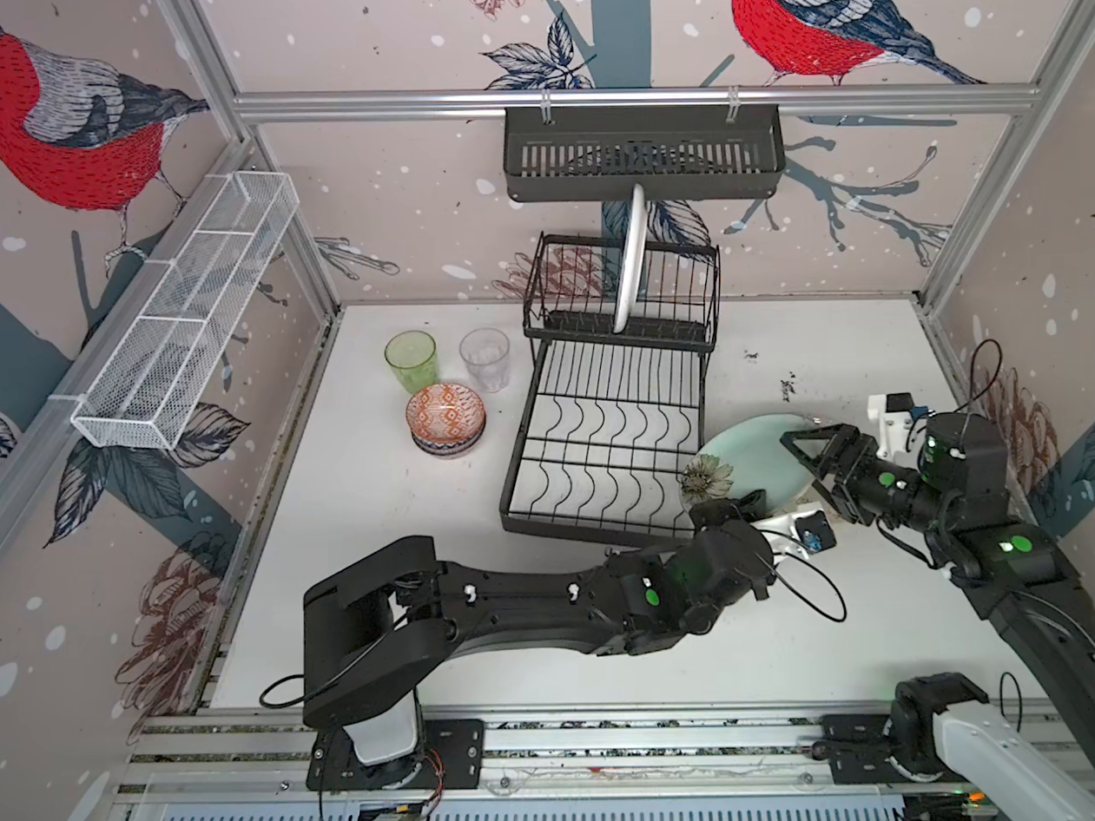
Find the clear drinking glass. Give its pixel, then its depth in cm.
(485, 352), 112.9 cm
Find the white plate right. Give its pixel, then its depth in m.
(633, 254), 0.783 m
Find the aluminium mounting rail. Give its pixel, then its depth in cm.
(937, 755), 63.8 cm
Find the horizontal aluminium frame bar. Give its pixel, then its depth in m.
(504, 106), 0.927 m
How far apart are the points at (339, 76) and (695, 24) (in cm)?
52.7
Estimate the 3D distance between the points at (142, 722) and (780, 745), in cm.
77.8
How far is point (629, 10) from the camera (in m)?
0.89
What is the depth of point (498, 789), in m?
0.72
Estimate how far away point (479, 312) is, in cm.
122.9
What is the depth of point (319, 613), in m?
0.47
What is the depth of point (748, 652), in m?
0.83
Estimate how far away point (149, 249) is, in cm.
79.5
